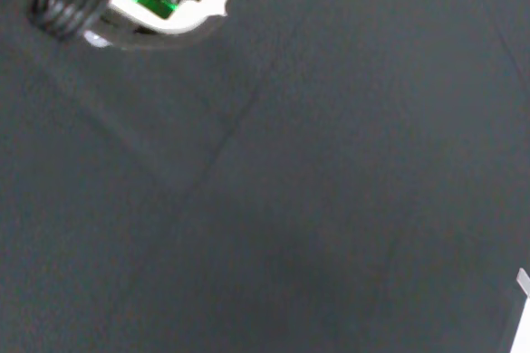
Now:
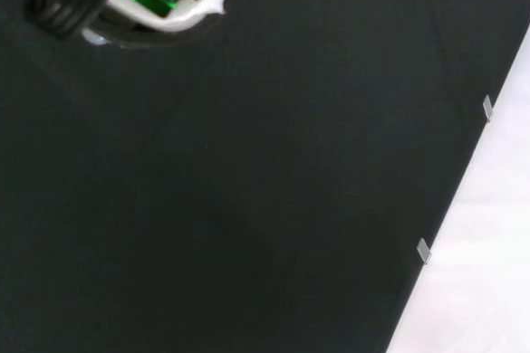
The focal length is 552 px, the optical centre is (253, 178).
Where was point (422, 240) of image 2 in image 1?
[522, 271]
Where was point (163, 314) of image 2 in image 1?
out of view
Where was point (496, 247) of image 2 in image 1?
out of view
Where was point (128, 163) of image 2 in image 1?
[181, 200]
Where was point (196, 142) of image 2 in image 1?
[251, 174]
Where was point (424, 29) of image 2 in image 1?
[488, 42]
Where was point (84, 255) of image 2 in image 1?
[144, 300]
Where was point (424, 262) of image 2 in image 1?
[527, 296]
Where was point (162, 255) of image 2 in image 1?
[227, 297]
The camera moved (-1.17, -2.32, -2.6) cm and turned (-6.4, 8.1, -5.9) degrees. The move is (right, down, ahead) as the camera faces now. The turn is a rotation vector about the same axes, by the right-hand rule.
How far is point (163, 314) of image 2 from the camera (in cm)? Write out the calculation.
Match in image 1: out of view, so can't triangulate
Estimated depth ~ 43.3 cm
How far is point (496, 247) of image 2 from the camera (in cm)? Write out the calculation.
Match in image 1: out of view, so can't triangulate
Estimated depth ~ 74.8 cm
